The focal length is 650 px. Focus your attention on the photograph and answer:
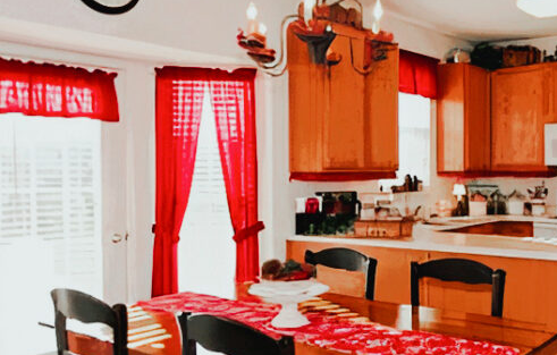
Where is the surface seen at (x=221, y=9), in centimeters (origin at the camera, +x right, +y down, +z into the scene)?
(-33, -104, 427)

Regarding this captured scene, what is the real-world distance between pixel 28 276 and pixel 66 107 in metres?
1.00

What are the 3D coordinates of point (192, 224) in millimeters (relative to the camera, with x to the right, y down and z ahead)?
(-564, 323, 4504)

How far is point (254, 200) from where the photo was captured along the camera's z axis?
178 inches

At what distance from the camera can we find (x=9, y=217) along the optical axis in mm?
3912

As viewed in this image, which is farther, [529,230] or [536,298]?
[529,230]

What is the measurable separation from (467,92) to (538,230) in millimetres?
1457

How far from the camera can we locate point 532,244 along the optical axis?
348 cm

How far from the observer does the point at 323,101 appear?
4.46 meters

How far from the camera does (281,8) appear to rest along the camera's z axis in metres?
4.62

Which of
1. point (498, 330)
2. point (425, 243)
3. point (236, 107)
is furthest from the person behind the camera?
point (236, 107)

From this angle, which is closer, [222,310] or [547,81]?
[222,310]

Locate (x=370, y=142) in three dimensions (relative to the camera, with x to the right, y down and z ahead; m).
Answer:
(0.67, -0.25, 4.65)

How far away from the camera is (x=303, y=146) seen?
178 inches

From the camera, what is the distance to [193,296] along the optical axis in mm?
3180

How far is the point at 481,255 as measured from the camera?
11.4 ft

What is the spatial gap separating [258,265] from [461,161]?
8.03 feet

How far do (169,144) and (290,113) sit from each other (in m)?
0.85

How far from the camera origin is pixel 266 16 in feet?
14.8

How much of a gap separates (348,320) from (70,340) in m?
1.02

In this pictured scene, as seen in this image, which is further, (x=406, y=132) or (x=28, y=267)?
(x=406, y=132)

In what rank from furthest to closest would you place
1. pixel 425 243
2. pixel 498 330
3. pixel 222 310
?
pixel 425 243 > pixel 222 310 > pixel 498 330

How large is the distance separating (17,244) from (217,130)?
1389mm
